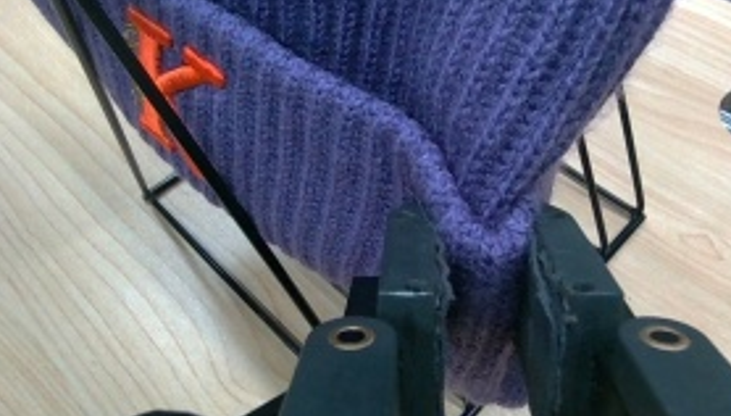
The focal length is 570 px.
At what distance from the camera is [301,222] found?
120 mm

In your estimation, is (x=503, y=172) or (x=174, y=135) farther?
(x=174, y=135)

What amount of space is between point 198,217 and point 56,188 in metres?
0.082

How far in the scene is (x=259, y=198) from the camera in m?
0.127

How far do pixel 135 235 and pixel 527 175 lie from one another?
0.250 m

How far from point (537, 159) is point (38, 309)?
0.264m

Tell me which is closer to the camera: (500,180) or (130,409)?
(500,180)

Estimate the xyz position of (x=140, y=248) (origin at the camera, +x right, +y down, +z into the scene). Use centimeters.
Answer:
(-10.6, 2.0, 28.5)

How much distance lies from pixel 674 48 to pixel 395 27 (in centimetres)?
29.5

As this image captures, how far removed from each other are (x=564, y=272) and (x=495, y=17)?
3.6 centimetres

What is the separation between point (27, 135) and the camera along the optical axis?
33.6cm

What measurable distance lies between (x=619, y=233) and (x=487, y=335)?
0.198m

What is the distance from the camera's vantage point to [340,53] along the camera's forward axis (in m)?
0.109

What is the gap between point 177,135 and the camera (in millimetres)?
134

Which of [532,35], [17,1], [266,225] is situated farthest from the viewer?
[17,1]

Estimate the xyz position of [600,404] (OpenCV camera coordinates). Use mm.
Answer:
(29, 24, 67)

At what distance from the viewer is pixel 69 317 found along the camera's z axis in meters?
0.268

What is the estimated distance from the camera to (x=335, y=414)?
5.2 centimetres

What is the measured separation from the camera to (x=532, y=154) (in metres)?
0.077

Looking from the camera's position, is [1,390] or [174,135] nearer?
[174,135]

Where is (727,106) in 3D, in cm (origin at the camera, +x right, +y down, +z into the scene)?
(20.1, -5.6, 29.7)

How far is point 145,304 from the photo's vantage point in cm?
26.8

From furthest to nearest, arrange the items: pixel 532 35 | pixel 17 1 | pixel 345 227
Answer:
pixel 17 1, pixel 345 227, pixel 532 35
